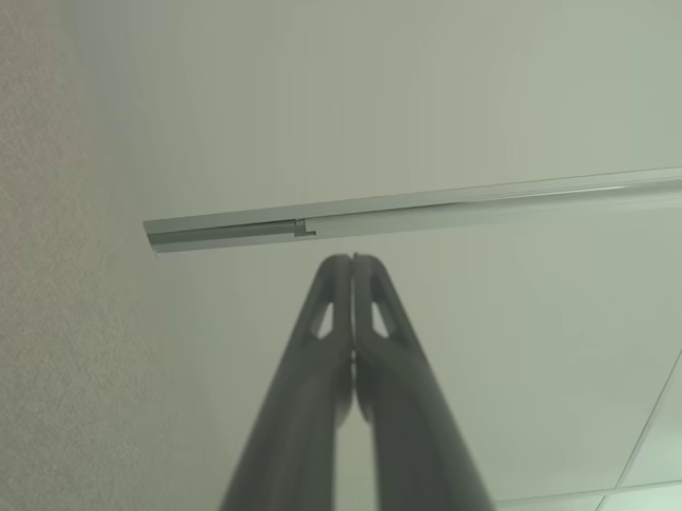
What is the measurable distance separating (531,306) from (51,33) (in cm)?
88.6

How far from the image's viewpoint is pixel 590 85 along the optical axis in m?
0.713

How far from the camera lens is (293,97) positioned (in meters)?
0.703

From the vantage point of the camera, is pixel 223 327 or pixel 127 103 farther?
pixel 223 327

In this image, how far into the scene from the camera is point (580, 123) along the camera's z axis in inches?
29.60

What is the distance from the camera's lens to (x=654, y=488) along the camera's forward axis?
1.469 m

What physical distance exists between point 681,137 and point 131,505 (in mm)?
870

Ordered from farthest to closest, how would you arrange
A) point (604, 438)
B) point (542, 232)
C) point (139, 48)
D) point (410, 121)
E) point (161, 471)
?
point (604, 438) > point (542, 232) > point (410, 121) > point (139, 48) > point (161, 471)

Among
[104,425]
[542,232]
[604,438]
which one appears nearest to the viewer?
[104,425]

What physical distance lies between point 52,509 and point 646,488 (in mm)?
1671

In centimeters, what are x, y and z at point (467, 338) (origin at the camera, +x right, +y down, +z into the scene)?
(25.3, 16.5, 102.2)

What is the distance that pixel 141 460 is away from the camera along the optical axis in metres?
0.388

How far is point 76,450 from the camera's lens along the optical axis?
0.303m

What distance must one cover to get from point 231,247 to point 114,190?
1.490ft

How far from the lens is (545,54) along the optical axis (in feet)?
2.248

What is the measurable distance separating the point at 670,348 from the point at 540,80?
738 mm

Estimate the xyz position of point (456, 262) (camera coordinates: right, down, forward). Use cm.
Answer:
(20.5, 1.2, 90.1)

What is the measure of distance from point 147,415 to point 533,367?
35.14 inches

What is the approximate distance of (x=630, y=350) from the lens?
108.8 cm

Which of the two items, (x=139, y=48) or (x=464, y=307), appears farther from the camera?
(x=464, y=307)

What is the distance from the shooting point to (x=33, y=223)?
0.944 ft

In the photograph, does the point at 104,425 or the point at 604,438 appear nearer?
the point at 104,425

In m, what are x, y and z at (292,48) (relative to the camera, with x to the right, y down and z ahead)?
(-0.062, -0.269, 0.661)
